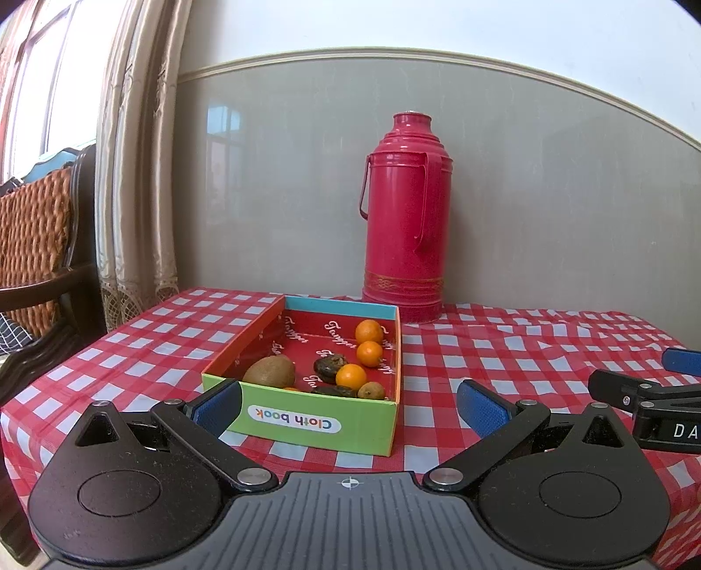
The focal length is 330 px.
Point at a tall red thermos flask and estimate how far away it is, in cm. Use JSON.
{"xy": [410, 167], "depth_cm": 48.0}
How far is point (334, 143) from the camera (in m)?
0.633
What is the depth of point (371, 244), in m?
0.561
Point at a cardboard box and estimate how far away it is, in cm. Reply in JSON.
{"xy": [302, 329], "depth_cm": 48.6}
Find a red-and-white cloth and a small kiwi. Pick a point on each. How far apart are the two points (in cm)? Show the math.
Red-and-white cloth: pixel (541, 355), depth ~ 43.7 cm
Small kiwi: pixel (271, 371), depth ~ 29.5 cm
Offset in the image plane ~ 36.8 cm
Depth offset = 43.7 - 29.5 = 14.2 cm
Distance = sqrt(offset in the image plane**2 + depth offset**2) = sqrt(36.8**2 + 14.2**2) = 39.4 cm
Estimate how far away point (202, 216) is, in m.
0.711
